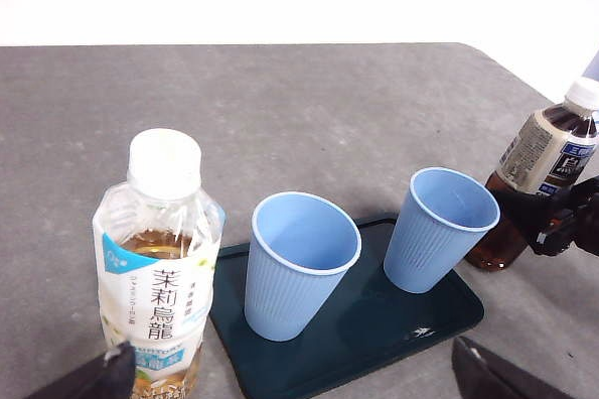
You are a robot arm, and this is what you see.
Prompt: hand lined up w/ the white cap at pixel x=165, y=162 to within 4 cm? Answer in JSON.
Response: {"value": false}

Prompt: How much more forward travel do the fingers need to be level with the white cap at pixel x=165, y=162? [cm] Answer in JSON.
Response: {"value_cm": 9.3}

